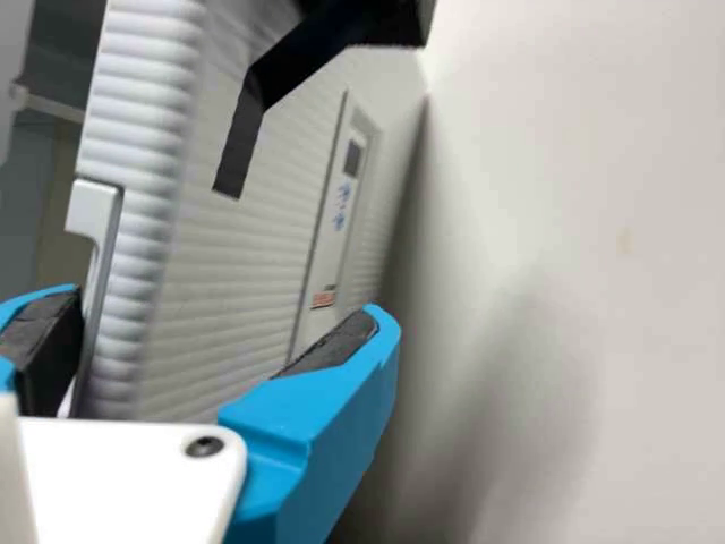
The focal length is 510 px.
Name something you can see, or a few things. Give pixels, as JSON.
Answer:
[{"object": "door", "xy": [227, 273]}, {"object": "pale handle", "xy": [100, 215]}]

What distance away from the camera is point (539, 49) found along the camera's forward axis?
0.45m

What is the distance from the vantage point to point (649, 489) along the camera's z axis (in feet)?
1.35

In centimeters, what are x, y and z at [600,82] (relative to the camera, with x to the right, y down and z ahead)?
(20.2, -16.0, 43.6)

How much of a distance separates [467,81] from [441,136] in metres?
0.05

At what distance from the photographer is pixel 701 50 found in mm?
407

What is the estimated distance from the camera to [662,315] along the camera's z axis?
410mm

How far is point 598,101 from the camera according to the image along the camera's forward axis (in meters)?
0.43

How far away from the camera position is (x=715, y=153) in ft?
1.31

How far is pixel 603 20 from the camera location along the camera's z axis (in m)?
0.44

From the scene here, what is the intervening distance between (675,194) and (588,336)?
0.13m

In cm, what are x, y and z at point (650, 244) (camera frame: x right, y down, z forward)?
(23.3, -2.2, 41.5)

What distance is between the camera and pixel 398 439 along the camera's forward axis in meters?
0.49

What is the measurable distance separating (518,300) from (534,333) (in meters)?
0.03

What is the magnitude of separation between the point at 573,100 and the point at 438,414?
304mm
